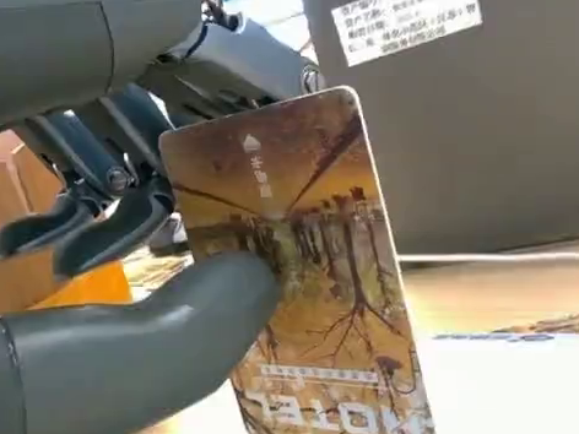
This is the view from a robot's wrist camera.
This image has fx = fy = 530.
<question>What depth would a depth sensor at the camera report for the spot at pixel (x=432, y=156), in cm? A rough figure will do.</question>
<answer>Around 29 cm.</answer>
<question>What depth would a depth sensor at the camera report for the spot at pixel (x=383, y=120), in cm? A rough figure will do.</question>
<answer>Around 29 cm.</answer>
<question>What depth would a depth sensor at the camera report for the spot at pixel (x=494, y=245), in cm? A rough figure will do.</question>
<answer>Around 32 cm.</answer>
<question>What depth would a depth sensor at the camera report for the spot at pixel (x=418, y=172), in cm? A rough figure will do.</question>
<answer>Around 30 cm.</answer>
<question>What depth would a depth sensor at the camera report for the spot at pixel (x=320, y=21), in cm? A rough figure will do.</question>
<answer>Around 27 cm.</answer>
